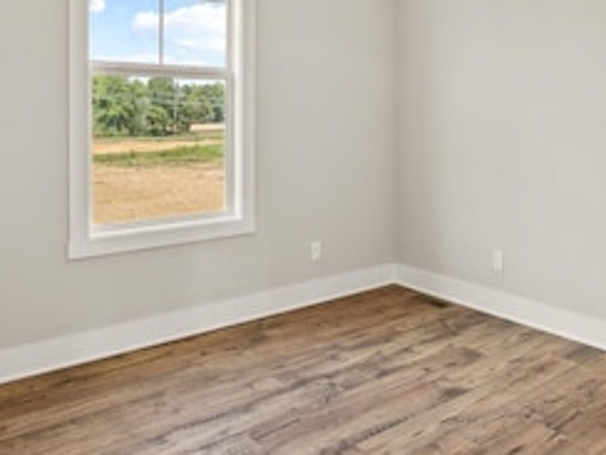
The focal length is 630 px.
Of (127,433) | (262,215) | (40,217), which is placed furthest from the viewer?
(262,215)

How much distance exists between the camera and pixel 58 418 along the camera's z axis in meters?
3.01

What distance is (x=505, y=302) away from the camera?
4.01m

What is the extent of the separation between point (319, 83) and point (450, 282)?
1639mm

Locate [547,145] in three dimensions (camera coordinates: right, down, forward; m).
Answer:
(1.48, -0.50, 3.60)

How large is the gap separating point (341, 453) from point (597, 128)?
7.05 ft

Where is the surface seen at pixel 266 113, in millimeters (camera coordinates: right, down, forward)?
(-207, -751, 4030)

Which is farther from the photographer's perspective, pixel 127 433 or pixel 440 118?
pixel 440 118

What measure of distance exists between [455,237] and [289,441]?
207 centimetres

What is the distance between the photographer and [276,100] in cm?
405

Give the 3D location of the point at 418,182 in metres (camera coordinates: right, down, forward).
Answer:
(0.86, -0.34, 4.53)

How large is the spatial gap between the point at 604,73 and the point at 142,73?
2588 millimetres

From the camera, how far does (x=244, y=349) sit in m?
3.68

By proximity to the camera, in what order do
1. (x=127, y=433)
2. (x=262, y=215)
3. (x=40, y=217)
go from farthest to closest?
(x=262, y=215) > (x=40, y=217) > (x=127, y=433)

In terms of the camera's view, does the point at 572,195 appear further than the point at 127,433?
Yes

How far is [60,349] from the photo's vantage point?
3.54 metres

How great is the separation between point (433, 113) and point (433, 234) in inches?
34.0

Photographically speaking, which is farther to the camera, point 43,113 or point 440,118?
point 440,118

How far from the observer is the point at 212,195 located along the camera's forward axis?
159 inches

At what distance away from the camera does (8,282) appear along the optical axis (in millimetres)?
3347

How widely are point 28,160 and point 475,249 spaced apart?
2.68 m

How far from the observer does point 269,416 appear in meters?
2.94

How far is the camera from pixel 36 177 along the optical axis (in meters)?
3.34
